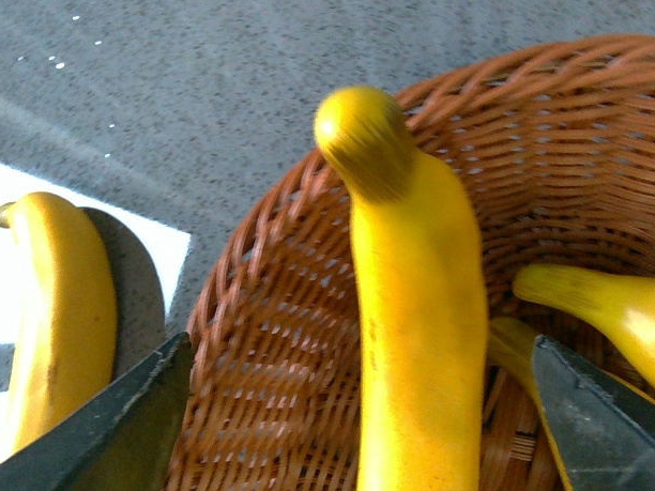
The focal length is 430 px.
How much distance separates the camera from point (581, 338) in centimetres? Answer: 14.7 cm
From this vantage point, how far off is point (122, 274) in centimetres? Answer: 23.5 cm
I need the actual distance from point (581, 338) to point (32, 308), not the on-screen one. [centimetres] Answer: 23.3 cm
Which has the larger depth value, point (32, 308) or point (44, 158)? Answer: point (44, 158)
Which is more close to camera, point (428, 332) or point (82, 351)? Answer: point (428, 332)
